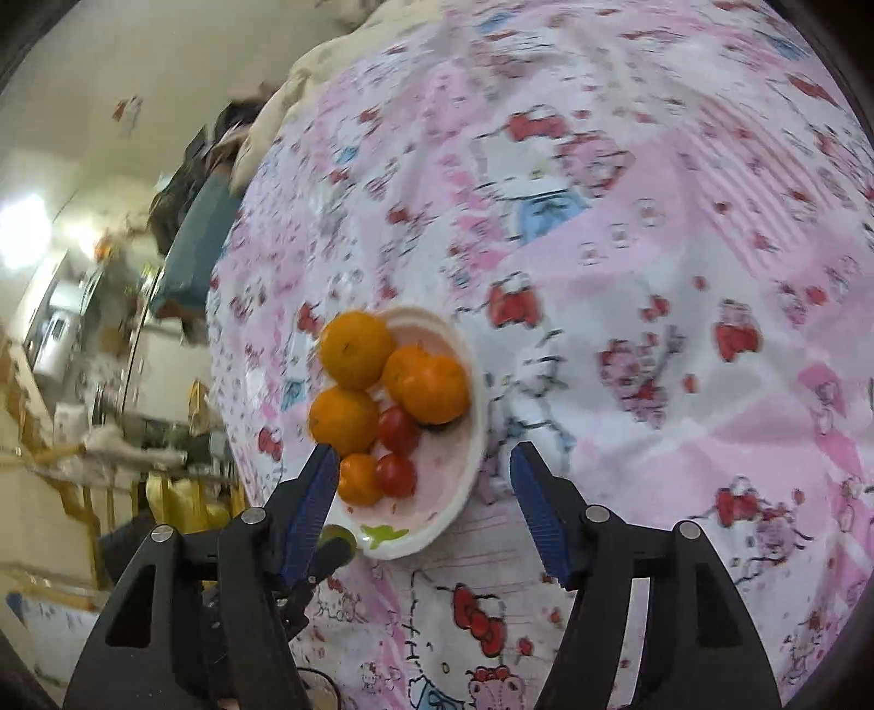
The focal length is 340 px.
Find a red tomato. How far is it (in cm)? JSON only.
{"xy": [399, 432], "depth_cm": 23.8}
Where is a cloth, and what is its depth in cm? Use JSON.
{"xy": [632, 195], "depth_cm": 15.0}
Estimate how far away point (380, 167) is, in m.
0.367
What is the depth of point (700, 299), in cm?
12.7
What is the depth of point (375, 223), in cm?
33.2
